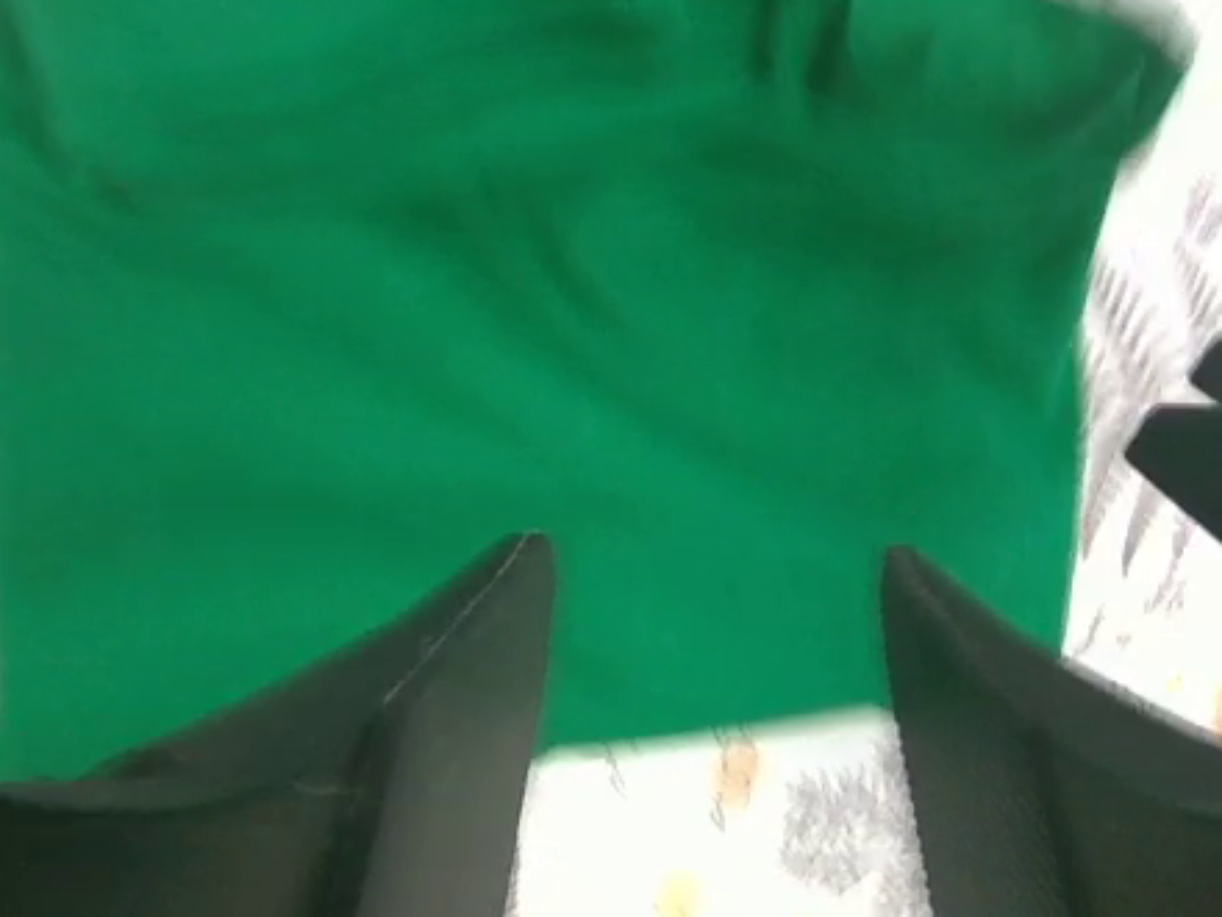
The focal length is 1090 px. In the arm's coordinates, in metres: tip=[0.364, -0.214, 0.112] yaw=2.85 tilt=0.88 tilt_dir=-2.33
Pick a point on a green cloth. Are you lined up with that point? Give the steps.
Green cloth: at (587, 154)
Going straight down, the gripper lands at: (516, 481)
Gap right in the picture ≈ 0.016 m
Gap up in the picture ≈ 0.066 m
Picture right, in the arm's axes = (cos(yaw), sin(yaw)) = (cos(2.85), sin(2.85)) = (-0.958, 0.287)
Picture up, in the arm's axes = (-sin(yaw), cos(yaw)) = (-0.287, -0.958)
Move = gap right * picture right + gap up * picture up = 0.016 * (-0.958, 0.287) + 0.066 * (-0.287, -0.958) = (-0.034, -0.059) m
Target = tip + move = (0.364, -0.214) + (-0.034, -0.059) = (0.330, -0.273) m
Length of the move = sqrt((-0.034)^2 + (-0.059)^2) = 0.068 m
Lined up (within 0.02 m)? 0.068 >= 0.02, so no
